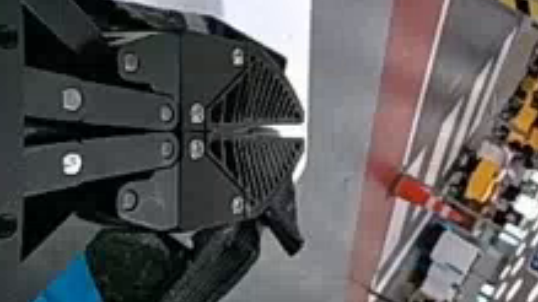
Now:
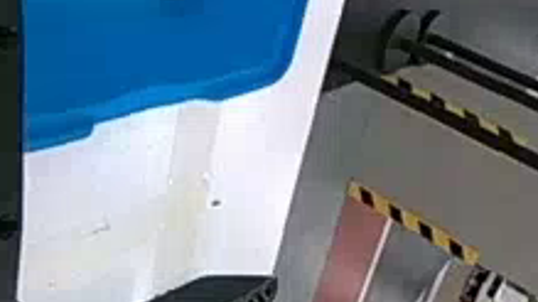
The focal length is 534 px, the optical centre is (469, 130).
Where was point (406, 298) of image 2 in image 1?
[474, 66]
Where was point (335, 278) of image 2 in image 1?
[401, 49]
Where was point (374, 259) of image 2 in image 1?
[439, 26]
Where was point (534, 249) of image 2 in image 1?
out of view
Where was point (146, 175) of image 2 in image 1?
out of view
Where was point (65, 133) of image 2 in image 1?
out of view
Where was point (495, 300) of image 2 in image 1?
out of view
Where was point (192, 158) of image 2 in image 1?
out of view
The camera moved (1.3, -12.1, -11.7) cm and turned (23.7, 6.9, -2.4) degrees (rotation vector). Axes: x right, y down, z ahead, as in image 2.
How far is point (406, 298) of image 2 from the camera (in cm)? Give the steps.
In image 1: (474, 66)
Lens distortion: small
With the camera's turn undone = (474, 66) rotated by (-23.7, -6.9, 2.4) degrees = (405, 291)
Shift in y = 291 - 298 = -7 px, too small to triangulate
Depth ≈ 584.2 cm
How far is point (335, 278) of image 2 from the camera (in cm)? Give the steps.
In image 1: (401, 49)
Lens distortion: small
With the camera's turn undone = (401, 49) rotated by (-23.7, -6.9, 2.4) degrees = (330, 270)
Shift in y = 270 - 278 = -8 px, too small to triangulate
Depth ≈ 347.6 cm
